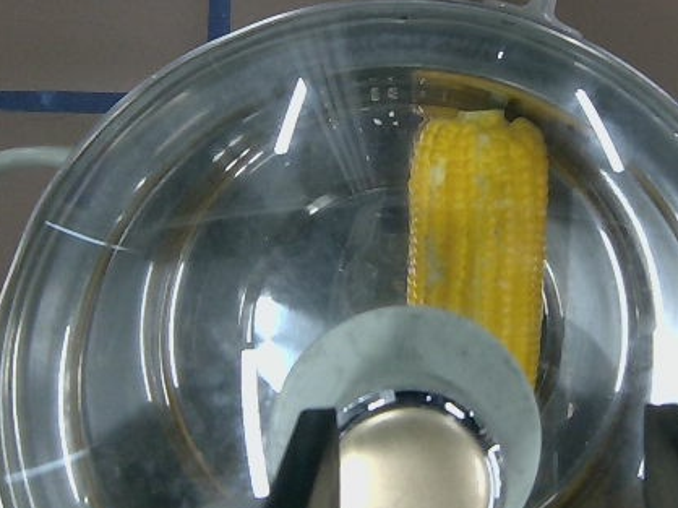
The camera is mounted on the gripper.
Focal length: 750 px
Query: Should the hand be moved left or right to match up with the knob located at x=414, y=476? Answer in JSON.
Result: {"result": "left"}
